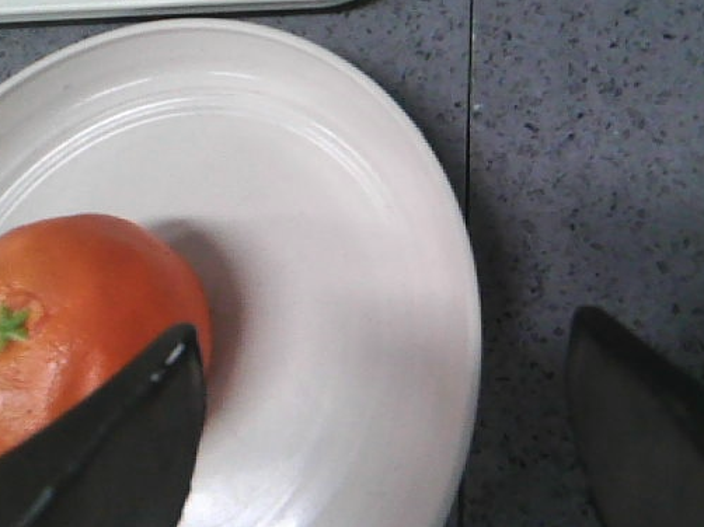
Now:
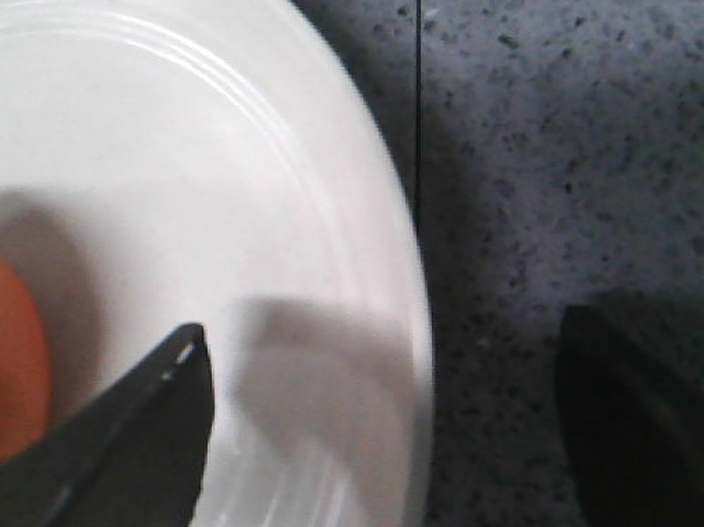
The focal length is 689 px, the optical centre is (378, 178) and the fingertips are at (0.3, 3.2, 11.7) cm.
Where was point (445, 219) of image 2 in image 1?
[486, 246]
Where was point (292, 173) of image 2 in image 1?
[381, 211]
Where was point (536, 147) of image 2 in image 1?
[550, 199]
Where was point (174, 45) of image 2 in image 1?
[299, 123]
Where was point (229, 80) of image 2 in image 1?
[337, 147]
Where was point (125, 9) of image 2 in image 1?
[266, 98]
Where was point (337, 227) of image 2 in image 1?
[412, 248]
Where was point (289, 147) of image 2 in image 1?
[380, 194]
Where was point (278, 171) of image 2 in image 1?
[371, 210]
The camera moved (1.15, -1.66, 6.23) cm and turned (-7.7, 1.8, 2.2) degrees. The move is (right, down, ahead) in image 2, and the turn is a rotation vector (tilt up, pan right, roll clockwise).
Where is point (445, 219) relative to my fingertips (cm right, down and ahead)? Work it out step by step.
In image 1: (486, 246)
Lens distortion: small
With the camera's turn undone = (486, 246) rotated by (7.7, -1.8, -2.2) degrees = (464, 149)
Parallax in y = 149 - 219 = -70 px
Pixels from centre = 149 - 178 = -29 px
Depth = (focal length × move down - pixels from centre × move ahead) / parallax = (689 × (-1.66) - (-29) × 6.23) / (-70) = (-1143.74 - (-180.67)) / (-70) = -963.07 / (-70) = 13.8 cm
Right of the camera = (x - centre x) × depth / focal length = (445 - 378) × 13.8 / 689 = 1.3 cm
Down from the camera = (y - centre y) × depth / focal length = (219 - 178) × 13.8 / 689 = 0.8 cm
Offset = (right, down, depth) - fingertips = (1.3, 0.8, 13.8) - (0.3, 3.2, 11.7) = (1.0, -2.4, 2.1) cm
Between the fingers? no
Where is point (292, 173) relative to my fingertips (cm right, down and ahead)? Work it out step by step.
In image 1: (381, 211)
Lens distortion: small
With the camera's turn undone = (381, 211) rotated by (7.7, -1.8, -2.2) degrees = (359, 119)
Parallax in x = 359 - 292 = 67 px
Pixels from centre = 359 - 378 = -19 px
Depth = (focal length × move right - pixels from centre × move ahead) / parallax = (689 × 1.15 - (-19) × 6.23) / 67 = (792.35 - (-118.37)) / 67 = 910.72 / 67 = 13.6 cm
Right of the camera = (x - centre x) × depth / focal length = (292 - 378) × 13.6 / 689 = -1.7 cm
Down from the camera = (y - centre y) × depth / focal length = (173 - 178) × 13.6 / 689 = -0.1 cm
Offset = (right, down, depth) - fingertips = (-1.7, -0.1, 13.6) - (0.3, 3.2, 11.7) = (-2.0, -3.3, 1.9) cm
Between the fingers? no
